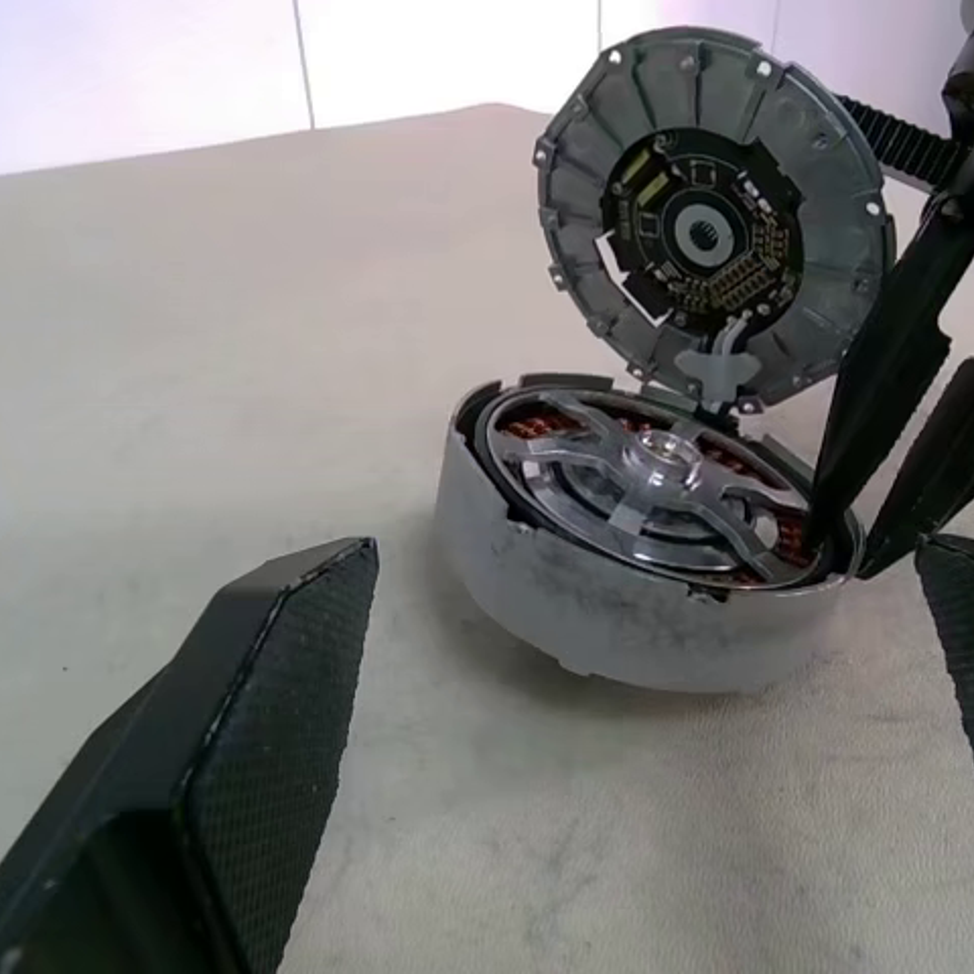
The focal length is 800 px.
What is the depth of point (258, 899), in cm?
6.6
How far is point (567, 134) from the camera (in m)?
0.160
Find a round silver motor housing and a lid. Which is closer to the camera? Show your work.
Round silver motor housing: pixel (613, 619), depth ~ 13.7 cm
Lid: pixel (717, 224), depth ~ 15.8 cm
Comparison: 13.7 < 15.8
Answer: round silver motor housing
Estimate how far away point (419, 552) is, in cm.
19.7
